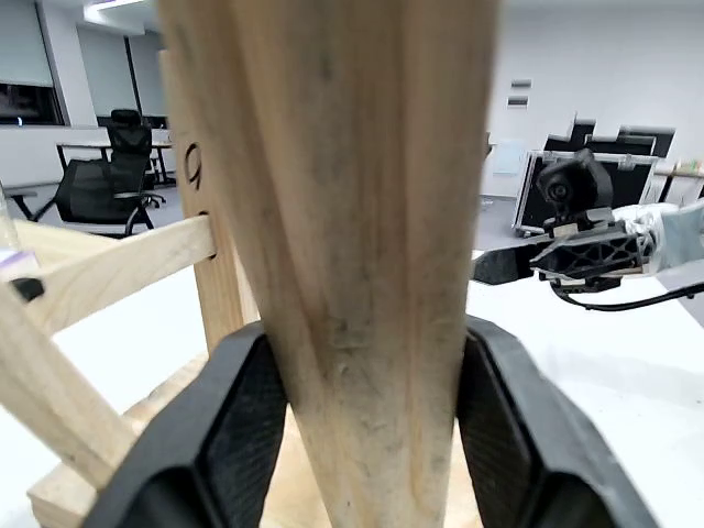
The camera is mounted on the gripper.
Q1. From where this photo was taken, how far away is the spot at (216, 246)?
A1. 18.9cm

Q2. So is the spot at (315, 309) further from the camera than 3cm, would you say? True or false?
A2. True

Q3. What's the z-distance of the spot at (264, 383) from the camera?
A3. 7.3cm

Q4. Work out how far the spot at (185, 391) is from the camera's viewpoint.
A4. 6.2cm

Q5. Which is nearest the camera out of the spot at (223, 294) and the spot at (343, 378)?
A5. The spot at (343, 378)

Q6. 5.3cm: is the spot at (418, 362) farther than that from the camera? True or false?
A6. True

